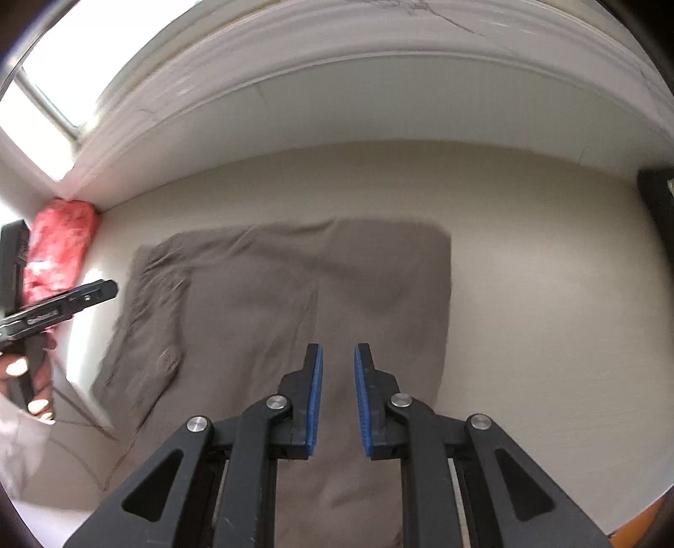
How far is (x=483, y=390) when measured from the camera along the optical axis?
0.237 meters

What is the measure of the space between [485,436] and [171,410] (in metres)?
0.364

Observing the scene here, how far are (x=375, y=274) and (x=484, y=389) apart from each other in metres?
0.180

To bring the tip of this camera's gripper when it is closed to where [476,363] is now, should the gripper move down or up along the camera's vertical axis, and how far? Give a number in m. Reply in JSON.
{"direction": "down", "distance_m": 0.054}

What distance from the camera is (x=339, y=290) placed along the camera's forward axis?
0.276 metres

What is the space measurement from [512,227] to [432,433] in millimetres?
344

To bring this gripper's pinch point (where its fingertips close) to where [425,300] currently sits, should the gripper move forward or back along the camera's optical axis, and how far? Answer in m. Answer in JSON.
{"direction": "forward", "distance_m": 0.122}

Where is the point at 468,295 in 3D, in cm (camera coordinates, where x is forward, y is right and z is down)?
(28.1, 15.7, 1.4)

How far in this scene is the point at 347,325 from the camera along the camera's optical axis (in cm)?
25.9

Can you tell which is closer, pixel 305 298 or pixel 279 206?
pixel 305 298

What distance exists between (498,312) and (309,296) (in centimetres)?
22.4

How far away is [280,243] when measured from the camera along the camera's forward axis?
1.036 ft

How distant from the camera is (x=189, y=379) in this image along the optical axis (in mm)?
283

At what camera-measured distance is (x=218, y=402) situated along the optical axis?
10.32 inches

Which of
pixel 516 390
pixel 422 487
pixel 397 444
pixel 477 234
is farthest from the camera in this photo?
pixel 477 234

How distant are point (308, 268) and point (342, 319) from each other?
2.91 inches

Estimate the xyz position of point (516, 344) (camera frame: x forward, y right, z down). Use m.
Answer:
(0.244, 0.211, 0.071)

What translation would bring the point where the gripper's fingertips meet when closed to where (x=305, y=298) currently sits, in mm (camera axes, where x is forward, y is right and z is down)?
(158, -36, -20)

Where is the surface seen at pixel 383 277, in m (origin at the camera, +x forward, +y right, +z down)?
(0.264, 0.049, -0.006)

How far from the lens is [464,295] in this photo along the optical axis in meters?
0.283

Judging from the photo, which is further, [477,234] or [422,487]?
[477,234]

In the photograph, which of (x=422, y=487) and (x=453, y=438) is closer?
(x=422, y=487)

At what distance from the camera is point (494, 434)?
0.196 ft

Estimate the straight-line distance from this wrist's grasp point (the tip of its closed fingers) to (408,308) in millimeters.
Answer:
141

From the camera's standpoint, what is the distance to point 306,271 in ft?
0.973

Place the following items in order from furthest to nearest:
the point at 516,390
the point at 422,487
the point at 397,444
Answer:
the point at 516,390 → the point at 397,444 → the point at 422,487

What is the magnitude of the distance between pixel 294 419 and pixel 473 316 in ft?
0.852
